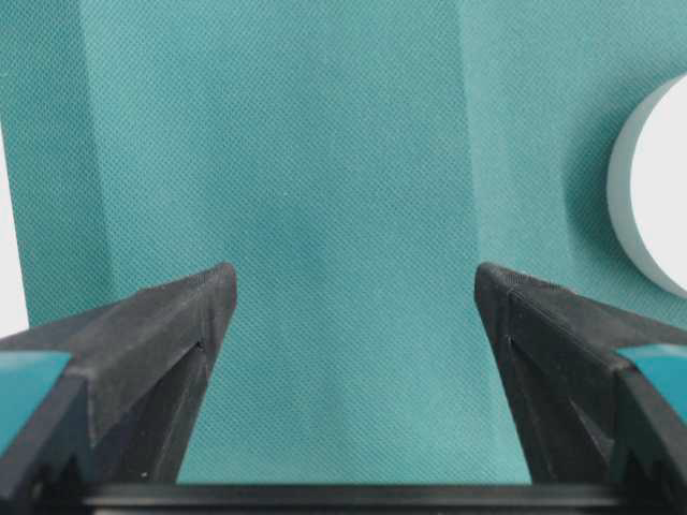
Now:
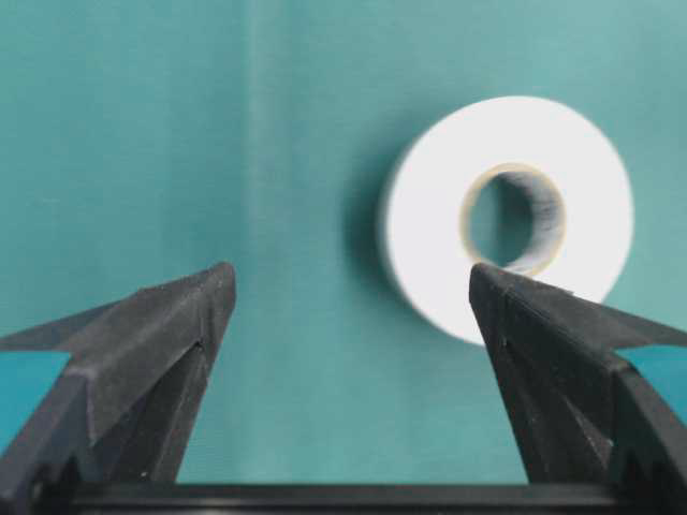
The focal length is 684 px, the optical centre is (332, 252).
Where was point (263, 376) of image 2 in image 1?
hidden
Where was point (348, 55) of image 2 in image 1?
[561, 24]
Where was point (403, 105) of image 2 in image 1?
[622, 70]
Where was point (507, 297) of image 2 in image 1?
on the gripper
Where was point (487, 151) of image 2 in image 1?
out of view
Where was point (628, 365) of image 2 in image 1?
on the gripper
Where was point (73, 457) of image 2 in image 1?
on the gripper
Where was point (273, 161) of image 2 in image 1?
[493, 140]
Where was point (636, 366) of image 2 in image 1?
on the gripper
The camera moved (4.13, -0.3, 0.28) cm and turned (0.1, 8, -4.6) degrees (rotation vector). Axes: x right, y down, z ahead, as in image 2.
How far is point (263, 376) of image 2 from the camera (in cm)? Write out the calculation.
Same point in image 1: hidden, so can't triangulate
Estimated depth ~ 21.5 cm
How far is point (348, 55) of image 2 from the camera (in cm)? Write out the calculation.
Same point in image 1: (561, 24)
Lens distortion: small
With the camera's turn undone = (561, 24) rotated by (-0.1, -8, 4.6) degrees = (475, 48)
Shift in x = 475 - 348 = 127 px
Pixels from centre = 475 - 332 = 143 px
Depth = (focal length * move right - pixels from centre * move ahead) / shift = (684 * 4.13 - 143 * 0.28) / 127 = (2824.92 - 40.04) / 127 = 2784.88 / 127 = 21.9 cm
